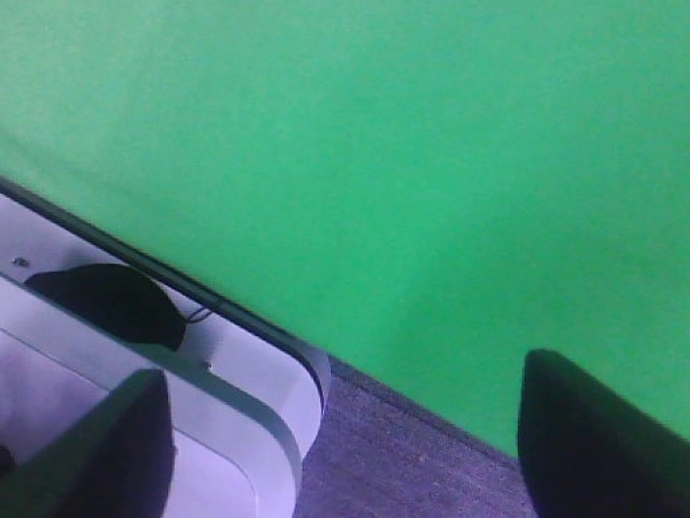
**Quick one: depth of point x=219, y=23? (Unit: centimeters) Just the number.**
29

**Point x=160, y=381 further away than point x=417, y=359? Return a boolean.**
False

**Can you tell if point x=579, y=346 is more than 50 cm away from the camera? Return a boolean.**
False

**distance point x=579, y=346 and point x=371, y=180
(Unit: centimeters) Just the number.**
11

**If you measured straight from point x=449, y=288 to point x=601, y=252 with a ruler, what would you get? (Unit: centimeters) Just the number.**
6

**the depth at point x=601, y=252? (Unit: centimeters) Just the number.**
29

